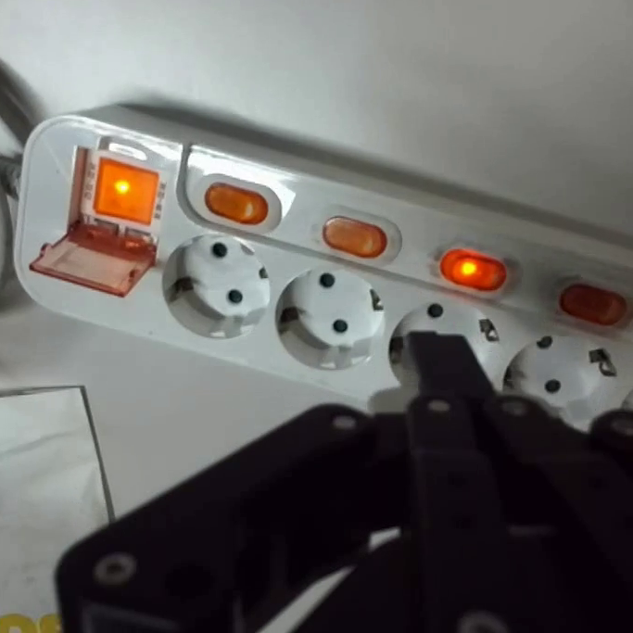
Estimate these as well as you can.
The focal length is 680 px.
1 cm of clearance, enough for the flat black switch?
not visible
Give me the width of the square end switch, please. Use cm. Leave out the unit.
2.2
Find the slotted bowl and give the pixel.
can't see any slotted bowl
